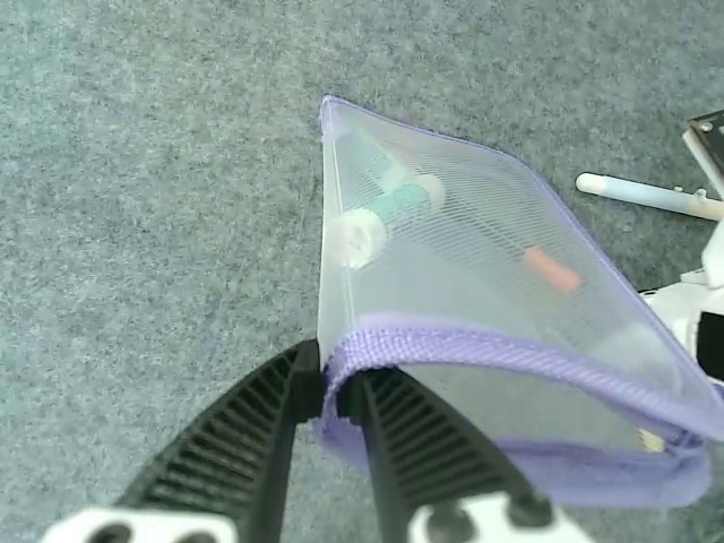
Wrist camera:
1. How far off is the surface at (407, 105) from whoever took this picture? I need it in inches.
12.0 inches
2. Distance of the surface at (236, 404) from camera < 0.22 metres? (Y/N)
Y
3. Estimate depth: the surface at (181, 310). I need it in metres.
0.280 metres
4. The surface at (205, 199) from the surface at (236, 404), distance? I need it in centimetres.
20.3 centimetres
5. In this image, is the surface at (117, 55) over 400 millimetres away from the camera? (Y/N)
N
